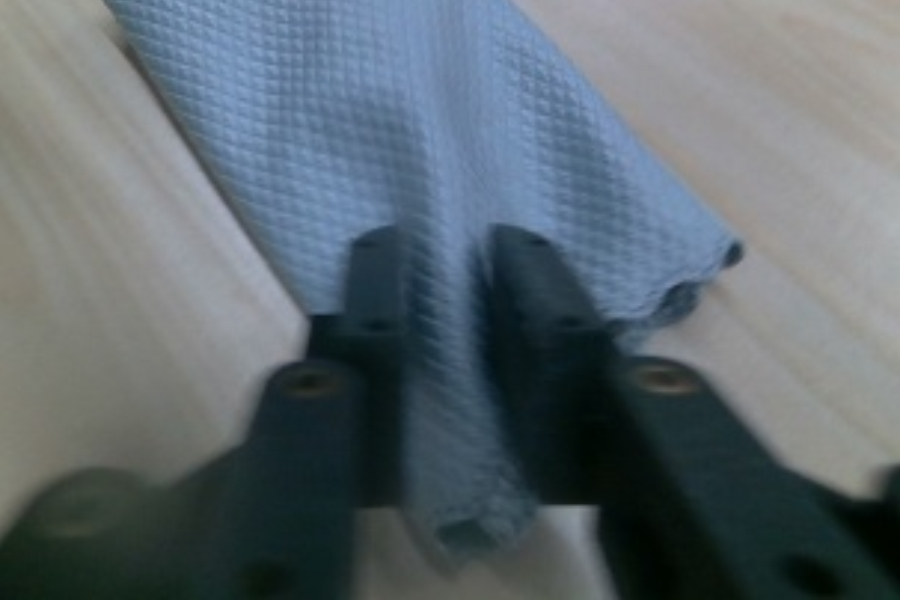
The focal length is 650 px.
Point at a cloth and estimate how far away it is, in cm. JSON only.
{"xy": [399, 78], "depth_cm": 11.7}
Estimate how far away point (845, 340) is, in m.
0.11
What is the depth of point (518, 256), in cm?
9.0
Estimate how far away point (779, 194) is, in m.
0.13
